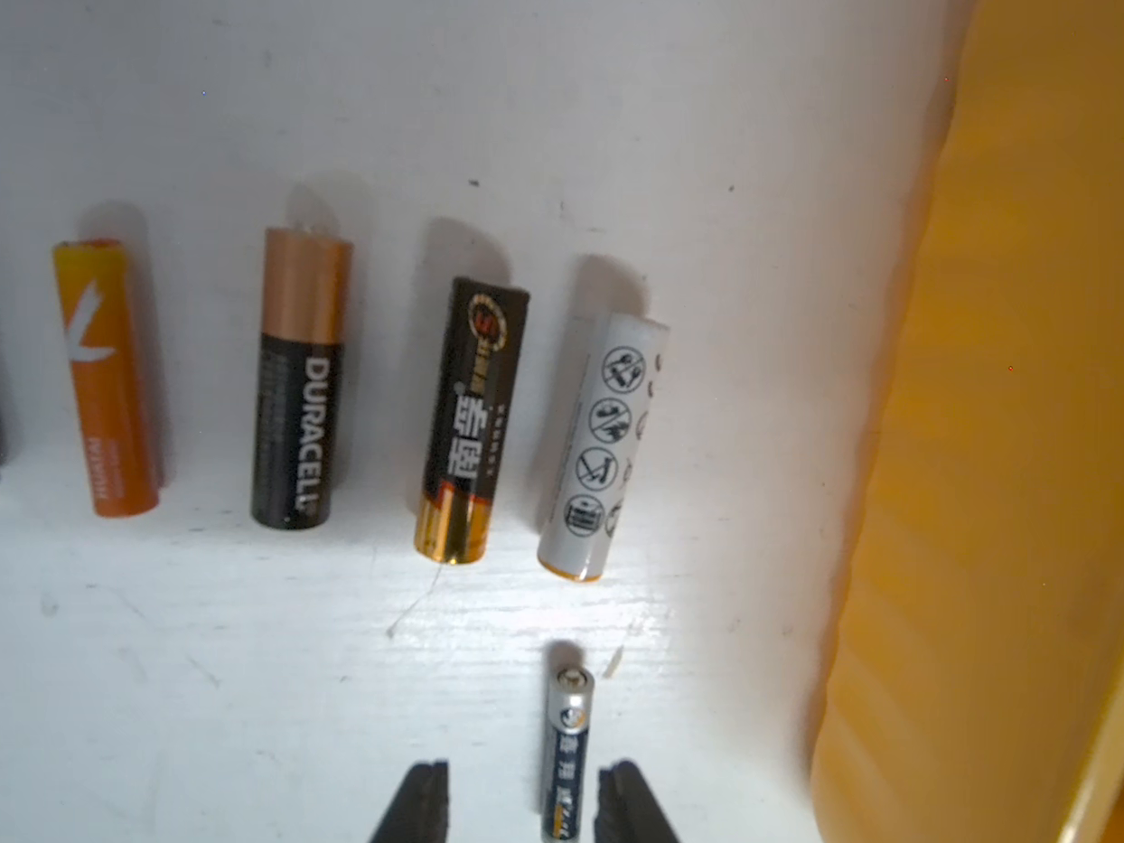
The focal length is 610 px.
Find which of the grey battery at [575, 685] and the slim dark battery at [484, 323] lies farther from the camera.
Options: the grey battery | the slim dark battery
the grey battery
What is the longest measurement of the slim dark battery at [484, 323]?
Options: 10.1 cm | 4.8 cm | 2.2 cm
4.8 cm
To grasp the slim dark battery at [484, 323], what opening width is needed, in cm?
1.3 cm
